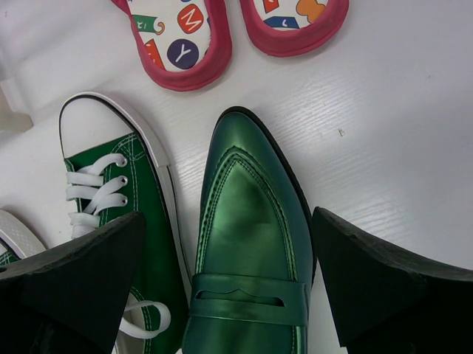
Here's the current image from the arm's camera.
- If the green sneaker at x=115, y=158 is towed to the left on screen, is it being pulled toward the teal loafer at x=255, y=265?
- No.
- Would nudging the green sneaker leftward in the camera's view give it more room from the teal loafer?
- Yes.
